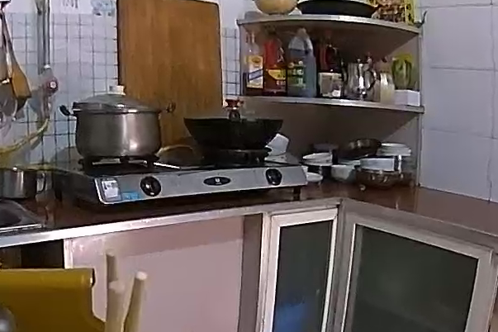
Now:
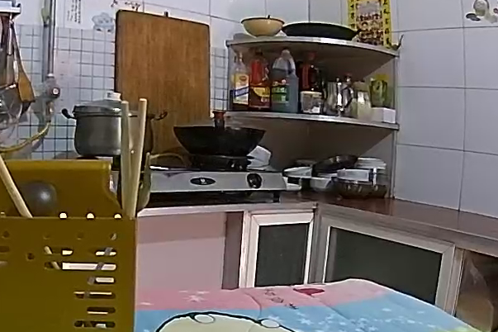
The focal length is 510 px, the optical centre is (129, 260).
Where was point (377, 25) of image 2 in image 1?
[397, 0]
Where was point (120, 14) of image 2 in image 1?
out of view
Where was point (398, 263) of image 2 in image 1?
[429, 264]
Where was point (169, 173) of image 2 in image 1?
[180, 173]
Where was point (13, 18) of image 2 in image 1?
[3, 7]
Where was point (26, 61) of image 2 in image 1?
[20, 52]
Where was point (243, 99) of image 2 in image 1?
[257, 82]
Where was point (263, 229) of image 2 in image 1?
[284, 230]
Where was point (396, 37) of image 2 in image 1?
[418, 13]
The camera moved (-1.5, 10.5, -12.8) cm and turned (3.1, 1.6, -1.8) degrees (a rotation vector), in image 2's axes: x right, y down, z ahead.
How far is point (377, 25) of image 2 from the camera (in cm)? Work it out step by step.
In image 1: (397, 0)
Lens distortion: too large to triangulate
Estimated depth ≈ 193.1 cm
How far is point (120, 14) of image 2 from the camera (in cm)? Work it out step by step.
In image 1: out of view, so can't triangulate
Estimated depth ≈ 180.8 cm
